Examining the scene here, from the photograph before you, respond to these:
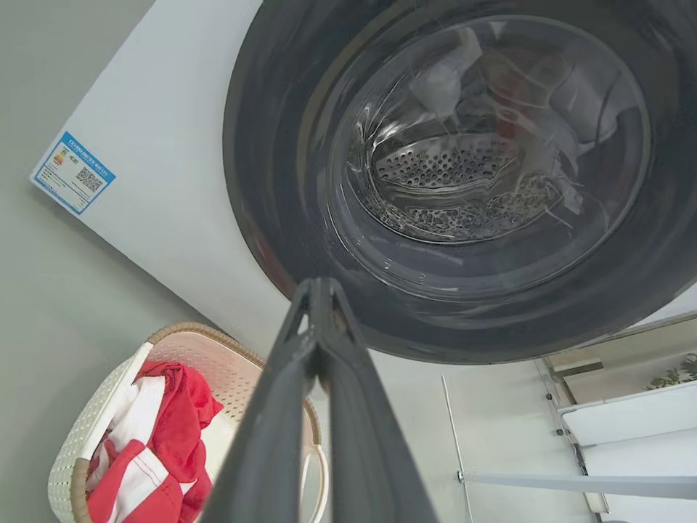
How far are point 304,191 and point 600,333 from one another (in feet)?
1.248

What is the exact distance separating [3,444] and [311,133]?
44.4 cm

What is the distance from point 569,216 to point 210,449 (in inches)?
21.92

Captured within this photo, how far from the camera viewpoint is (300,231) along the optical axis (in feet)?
1.297

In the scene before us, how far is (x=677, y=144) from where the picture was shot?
11.71 inches

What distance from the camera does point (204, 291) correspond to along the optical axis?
19.85 inches

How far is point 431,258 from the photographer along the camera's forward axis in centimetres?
46.5

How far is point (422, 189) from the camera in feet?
1.370

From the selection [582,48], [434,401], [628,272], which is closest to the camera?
[582,48]

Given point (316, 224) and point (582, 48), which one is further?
point (316, 224)

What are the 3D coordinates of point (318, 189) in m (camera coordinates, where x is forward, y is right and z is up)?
(0.380, -0.032, 0.076)

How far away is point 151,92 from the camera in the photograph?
33.4 centimetres

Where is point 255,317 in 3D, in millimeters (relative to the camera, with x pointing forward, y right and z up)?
(527, -141, -86)

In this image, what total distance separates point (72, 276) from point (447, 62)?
0.507 meters

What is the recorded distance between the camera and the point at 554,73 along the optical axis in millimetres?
300

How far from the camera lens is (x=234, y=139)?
0.332 metres

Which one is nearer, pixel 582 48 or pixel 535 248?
pixel 582 48

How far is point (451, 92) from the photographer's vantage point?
33.4cm

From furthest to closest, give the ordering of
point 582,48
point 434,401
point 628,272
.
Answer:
point 434,401 → point 628,272 → point 582,48

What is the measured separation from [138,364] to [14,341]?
16.4 cm

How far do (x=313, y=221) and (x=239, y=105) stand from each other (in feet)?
0.455

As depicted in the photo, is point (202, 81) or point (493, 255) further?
point (493, 255)

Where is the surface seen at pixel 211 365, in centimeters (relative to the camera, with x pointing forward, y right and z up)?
(45.6, -18.4, -14.0)
